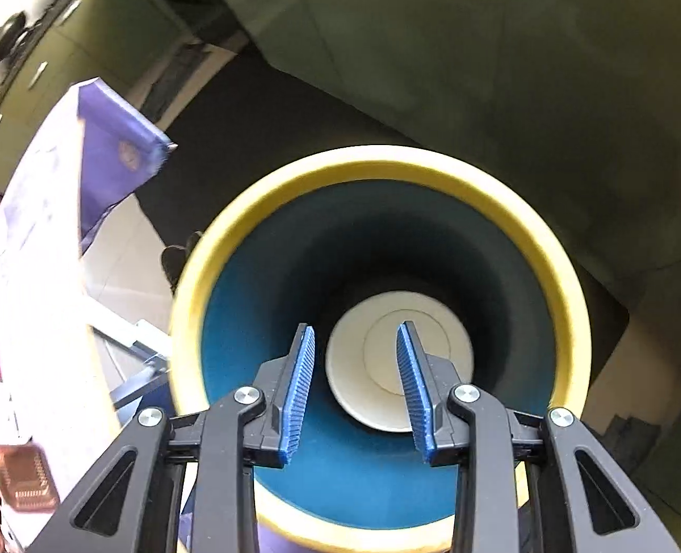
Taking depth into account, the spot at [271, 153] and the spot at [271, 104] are 21 centimeters apart.
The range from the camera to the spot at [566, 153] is 36 centimeters.
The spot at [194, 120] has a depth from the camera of 113 centimeters.
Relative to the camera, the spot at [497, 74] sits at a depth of 33 centimeters.
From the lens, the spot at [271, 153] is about 98 centimeters away.
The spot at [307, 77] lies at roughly 85 centimeters from the camera.
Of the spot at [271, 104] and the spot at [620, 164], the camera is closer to the spot at [620, 164].
